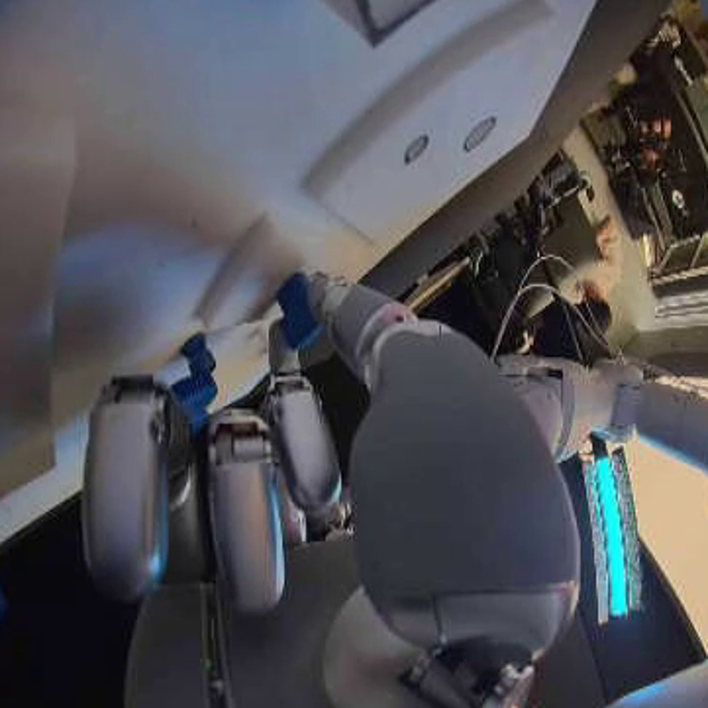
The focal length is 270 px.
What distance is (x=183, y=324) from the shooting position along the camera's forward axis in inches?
4.23

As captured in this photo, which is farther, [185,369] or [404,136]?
[185,369]

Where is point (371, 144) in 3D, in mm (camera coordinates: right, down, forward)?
(6, -60, 85)

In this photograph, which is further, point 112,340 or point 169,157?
point 112,340

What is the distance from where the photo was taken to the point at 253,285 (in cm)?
11.3

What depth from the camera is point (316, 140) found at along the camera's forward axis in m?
0.08

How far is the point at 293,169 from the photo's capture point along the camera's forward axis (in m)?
0.08

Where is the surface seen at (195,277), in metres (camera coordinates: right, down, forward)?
(-0.060, -0.025, 0.090)

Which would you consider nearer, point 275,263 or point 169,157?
point 169,157

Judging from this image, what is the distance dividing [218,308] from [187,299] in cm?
1.5

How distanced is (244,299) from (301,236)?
3.6cm

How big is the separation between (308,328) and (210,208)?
0.216ft

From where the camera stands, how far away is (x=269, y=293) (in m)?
0.13

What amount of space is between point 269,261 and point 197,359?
2.35 inches

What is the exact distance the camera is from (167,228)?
0.208ft

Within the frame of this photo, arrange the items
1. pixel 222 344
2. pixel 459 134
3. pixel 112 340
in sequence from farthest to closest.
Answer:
pixel 222 344 > pixel 459 134 > pixel 112 340

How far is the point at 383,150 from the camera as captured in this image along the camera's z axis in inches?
3.58

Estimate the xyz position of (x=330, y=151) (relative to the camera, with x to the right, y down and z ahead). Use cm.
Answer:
(-0.8, -5.9, 8.6)

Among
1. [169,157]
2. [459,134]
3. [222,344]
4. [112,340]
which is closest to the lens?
[169,157]

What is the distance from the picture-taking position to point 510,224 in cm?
61.7

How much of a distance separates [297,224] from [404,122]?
5.6 cm

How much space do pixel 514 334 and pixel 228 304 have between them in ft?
7.50

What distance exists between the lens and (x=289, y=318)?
0.13m
